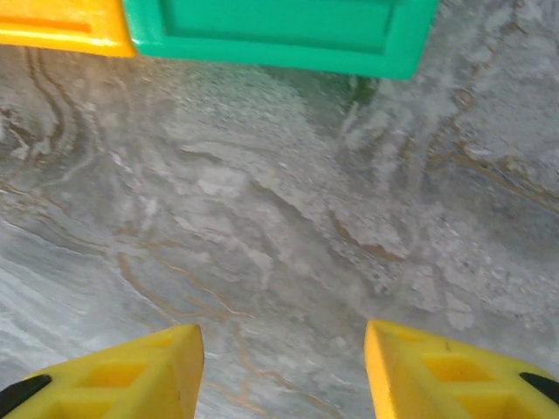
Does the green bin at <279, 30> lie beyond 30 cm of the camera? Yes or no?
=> No.
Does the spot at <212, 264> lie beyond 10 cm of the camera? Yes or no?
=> Yes.
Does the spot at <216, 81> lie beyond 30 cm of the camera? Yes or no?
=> No.
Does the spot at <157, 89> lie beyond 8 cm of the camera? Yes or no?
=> Yes.
